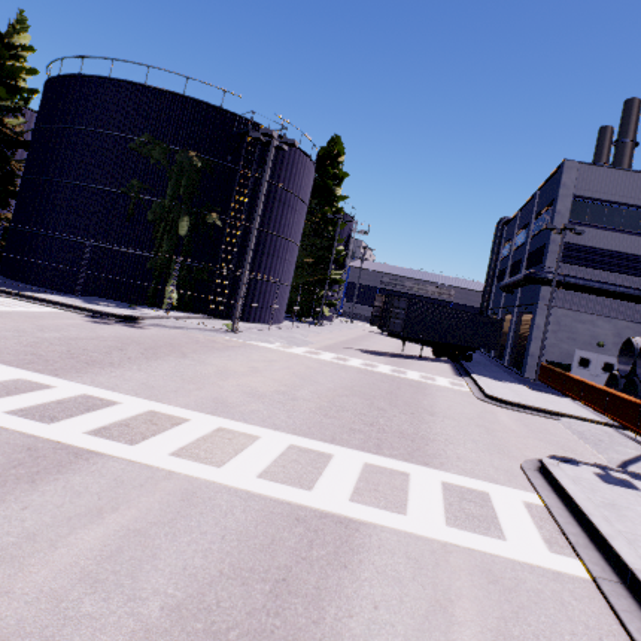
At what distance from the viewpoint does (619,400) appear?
1772 cm

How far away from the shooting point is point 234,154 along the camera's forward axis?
93.7 ft

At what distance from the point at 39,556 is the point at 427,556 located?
13.0ft

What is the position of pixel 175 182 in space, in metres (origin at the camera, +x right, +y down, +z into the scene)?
(-8.05, -7.90, 27.44)

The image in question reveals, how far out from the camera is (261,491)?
689 centimetres

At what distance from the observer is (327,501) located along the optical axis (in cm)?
690

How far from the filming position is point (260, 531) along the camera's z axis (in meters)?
5.80

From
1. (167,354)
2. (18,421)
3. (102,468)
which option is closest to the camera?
(102,468)

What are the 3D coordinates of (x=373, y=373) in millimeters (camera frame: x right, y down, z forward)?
(2346, 2166, 20392)

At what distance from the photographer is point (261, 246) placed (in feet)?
102

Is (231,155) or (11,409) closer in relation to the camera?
(11,409)

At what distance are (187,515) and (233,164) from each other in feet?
84.6

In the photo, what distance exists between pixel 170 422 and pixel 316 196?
37368mm

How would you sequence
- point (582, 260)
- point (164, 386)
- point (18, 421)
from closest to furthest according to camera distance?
point (18, 421) < point (164, 386) < point (582, 260)

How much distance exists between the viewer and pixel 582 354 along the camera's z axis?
3038 cm

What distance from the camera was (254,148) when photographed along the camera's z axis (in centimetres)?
2917

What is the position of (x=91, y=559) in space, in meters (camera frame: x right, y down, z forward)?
(-2.05, 2.16, 4.83)

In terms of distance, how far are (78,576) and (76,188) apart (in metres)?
27.4

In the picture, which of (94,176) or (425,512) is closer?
(425,512)

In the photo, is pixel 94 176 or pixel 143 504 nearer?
pixel 143 504

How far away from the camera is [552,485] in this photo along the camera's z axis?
9.12m

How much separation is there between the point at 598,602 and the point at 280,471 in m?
4.50

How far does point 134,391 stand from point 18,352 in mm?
3715
